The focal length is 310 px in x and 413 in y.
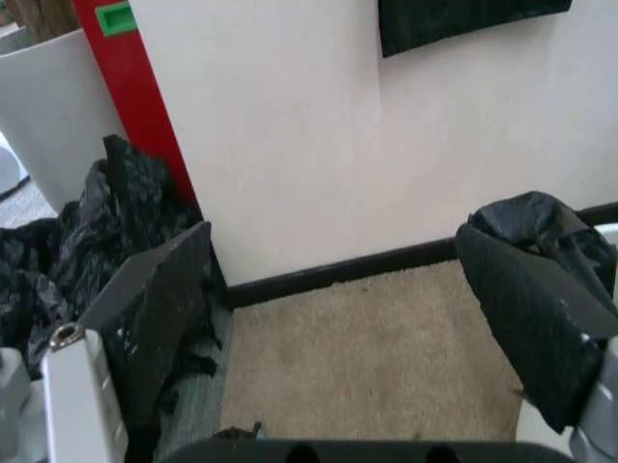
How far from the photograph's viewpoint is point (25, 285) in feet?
1.727

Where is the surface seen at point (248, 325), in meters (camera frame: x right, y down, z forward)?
(-0.144, 0.175, 0.774)

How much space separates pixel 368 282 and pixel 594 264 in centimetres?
47.0

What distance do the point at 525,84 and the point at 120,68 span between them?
81.2 cm

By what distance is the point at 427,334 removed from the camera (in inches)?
26.62

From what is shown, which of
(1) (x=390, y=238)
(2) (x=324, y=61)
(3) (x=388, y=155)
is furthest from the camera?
(1) (x=390, y=238)

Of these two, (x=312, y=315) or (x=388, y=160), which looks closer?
(x=388, y=160)

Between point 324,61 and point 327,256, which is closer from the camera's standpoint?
point 324,61

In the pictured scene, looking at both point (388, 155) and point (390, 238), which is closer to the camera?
point (388, 155)

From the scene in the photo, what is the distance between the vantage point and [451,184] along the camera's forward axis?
0.687m

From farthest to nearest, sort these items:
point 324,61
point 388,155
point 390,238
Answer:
point 390,238
point 388,155
point 324,61

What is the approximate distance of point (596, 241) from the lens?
36.5 centimetres

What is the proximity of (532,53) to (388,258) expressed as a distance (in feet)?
1.360

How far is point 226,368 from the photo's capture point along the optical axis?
2.335 ft

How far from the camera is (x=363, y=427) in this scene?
0.579 meters

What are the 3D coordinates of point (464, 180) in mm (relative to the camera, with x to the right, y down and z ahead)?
(348, -83, 685)

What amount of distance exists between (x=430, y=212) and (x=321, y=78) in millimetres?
350

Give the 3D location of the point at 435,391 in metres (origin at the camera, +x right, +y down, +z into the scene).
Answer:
(0.247, 0.231, 0.600)

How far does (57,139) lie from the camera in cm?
73.8

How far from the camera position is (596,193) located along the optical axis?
0.719 metres

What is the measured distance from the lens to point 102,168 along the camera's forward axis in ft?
2.129

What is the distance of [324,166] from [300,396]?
0.358 meters

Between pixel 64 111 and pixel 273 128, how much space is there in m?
0.511
